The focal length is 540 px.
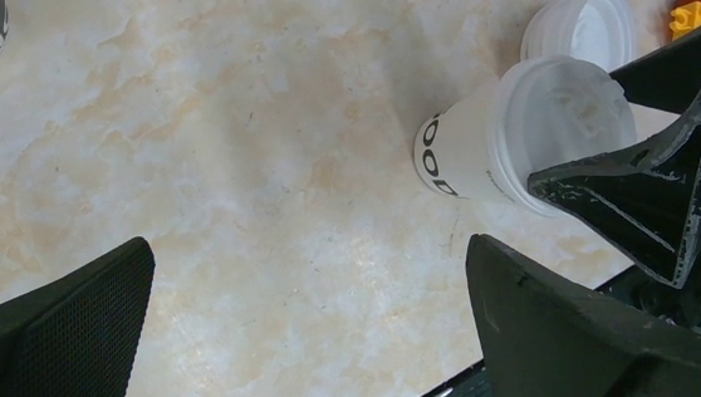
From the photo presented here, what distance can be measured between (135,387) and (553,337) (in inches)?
11.68

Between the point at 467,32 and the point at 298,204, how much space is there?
186 mm

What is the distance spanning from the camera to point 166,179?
0.332m

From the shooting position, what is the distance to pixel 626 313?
9.6cm

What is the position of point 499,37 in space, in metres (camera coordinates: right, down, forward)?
(0.114, -0.125, 0.424)

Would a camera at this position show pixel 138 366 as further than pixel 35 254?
Yes

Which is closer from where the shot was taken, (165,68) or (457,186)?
(165,68)

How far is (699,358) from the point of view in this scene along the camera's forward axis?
7.1 cm

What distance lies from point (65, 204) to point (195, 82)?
10.8cm

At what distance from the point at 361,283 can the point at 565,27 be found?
23.0 centimetres

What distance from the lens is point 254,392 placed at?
355mm

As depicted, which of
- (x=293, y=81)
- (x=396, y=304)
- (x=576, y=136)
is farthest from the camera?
(x=396, y=304)

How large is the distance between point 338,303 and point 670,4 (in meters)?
0.395

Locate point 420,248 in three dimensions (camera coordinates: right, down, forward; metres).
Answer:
(0.049, 0.035, 0.400)

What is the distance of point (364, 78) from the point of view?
38.2cm

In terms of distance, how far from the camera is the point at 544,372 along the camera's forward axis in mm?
104

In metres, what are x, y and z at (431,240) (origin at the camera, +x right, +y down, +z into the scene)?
(0.058, 0.030, 0.403)

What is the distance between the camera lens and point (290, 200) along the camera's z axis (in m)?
0.363

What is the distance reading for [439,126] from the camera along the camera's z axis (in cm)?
36.2

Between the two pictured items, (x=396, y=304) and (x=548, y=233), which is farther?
(x=548, y=233)

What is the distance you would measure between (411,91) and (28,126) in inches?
9.96

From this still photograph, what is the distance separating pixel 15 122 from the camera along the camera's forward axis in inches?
11.75

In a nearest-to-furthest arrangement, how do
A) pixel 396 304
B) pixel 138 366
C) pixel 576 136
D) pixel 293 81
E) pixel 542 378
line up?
pixel 542 378 < pixel 576 136 < pixel 138 366 < pixel 293 81 < pixel 396 304
